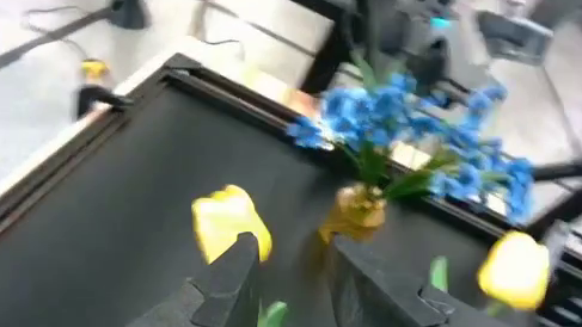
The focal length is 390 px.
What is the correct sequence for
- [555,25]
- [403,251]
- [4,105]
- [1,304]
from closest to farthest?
[1,304] < [403,251] < [4,105] < [555,25]

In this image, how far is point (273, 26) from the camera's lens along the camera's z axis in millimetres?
3038

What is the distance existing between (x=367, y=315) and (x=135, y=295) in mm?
413

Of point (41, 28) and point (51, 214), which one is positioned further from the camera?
point (41, 28)

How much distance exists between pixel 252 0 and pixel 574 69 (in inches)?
168.81

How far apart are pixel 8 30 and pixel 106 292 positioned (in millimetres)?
2129

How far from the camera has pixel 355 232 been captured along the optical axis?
55.1 centimetres

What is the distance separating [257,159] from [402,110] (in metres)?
0.312

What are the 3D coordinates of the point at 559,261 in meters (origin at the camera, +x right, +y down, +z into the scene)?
(0.506, 0.187, 0.756)

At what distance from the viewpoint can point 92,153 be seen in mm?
537

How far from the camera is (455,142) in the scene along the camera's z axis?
395 mm

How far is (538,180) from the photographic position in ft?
2.124

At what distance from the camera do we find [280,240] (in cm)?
55.7

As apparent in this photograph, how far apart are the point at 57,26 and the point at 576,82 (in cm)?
536.4

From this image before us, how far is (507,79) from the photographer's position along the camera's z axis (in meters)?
4.092

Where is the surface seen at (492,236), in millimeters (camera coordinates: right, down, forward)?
(374, 138, 740)

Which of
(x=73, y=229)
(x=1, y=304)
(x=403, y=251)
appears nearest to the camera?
(x=1, y=304)

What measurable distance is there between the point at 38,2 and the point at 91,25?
327 mm

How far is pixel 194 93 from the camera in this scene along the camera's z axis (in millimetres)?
712

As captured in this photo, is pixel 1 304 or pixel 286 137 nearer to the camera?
pixel 1 304

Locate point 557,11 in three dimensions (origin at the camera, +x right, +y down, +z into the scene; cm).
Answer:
(199.7, -114.2, 311.1)

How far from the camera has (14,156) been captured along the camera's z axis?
4.670 ft

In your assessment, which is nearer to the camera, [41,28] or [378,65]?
[378,65]
